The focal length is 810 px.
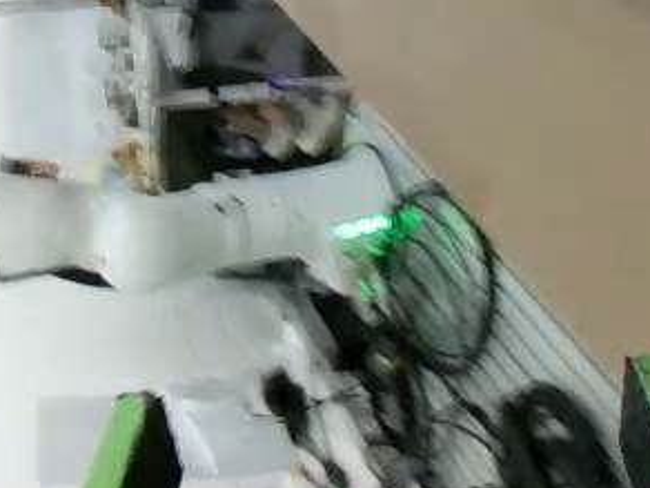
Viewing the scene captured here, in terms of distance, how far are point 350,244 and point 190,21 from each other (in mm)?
2234

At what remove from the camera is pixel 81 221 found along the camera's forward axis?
38.56 inches

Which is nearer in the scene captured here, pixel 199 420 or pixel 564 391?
pixel 564 391

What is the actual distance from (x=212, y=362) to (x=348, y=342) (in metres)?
2.24

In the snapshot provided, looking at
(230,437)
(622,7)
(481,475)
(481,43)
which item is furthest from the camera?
(230,437)

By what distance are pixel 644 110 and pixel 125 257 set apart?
27.76 inches

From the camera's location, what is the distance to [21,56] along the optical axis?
262.4 centimetres

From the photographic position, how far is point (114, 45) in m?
2.66

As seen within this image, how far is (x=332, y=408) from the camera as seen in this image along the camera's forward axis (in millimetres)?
1278

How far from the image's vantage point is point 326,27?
82.5cm

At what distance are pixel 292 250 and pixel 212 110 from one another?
2076mm

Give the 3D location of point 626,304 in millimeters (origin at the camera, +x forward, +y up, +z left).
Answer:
(444, -37, -173)

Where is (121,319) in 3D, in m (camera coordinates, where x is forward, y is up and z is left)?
(3.520, -0.342, 0.910)

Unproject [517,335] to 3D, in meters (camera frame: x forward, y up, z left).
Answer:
(0.846, -0.100, -0.205)

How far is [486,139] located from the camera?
0.56m

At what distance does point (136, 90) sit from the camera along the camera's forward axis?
260.9 cm

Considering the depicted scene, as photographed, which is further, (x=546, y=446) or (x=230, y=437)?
(x=230, y=437)

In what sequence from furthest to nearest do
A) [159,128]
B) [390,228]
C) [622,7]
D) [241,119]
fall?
[241,119]
[159,128]
[390,228]
[622,7]

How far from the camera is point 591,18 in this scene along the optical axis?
43.1cm

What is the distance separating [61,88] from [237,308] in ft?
4.76

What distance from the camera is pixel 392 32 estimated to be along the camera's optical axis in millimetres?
678

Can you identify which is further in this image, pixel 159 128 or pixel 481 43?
pixel 159 128

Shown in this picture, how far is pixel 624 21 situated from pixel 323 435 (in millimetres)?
1027
